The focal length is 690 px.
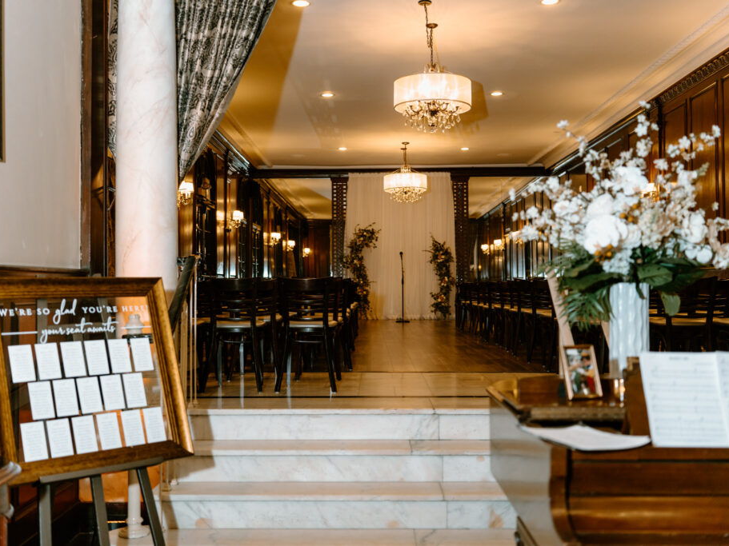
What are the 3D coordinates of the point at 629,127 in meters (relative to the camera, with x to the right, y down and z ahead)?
(3.77, -2.07, 9.85)

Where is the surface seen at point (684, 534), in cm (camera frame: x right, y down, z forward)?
(88, 72, 191)

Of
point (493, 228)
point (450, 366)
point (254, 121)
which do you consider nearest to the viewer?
point (450, 366)

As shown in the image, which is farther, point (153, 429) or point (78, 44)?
point (78, 44)

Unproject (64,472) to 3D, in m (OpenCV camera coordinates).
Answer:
(-0.94, 0.62, 2.13)

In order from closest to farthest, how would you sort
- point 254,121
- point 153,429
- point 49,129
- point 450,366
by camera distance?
point 153,429
point 49,129
point 450,366
point 254,121

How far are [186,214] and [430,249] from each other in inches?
294

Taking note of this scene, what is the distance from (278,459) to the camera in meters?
3.88

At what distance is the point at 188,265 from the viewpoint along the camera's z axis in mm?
3104

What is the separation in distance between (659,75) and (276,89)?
16.1 ft

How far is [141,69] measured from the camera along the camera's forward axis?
3808mm

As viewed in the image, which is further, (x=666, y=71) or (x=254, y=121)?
(x=254, y=121)

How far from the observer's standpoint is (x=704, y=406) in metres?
1.98

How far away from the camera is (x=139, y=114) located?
3797mm

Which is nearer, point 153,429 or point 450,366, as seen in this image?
point 153,429

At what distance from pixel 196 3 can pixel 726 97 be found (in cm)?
571

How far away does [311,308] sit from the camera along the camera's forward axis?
5.59 m

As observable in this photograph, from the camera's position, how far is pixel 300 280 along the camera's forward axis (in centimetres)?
540

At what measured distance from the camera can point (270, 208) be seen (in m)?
17.1

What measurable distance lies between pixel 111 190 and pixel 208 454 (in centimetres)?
164

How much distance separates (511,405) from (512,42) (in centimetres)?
626

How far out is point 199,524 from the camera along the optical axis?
3636 mm

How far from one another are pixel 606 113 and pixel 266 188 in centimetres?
827
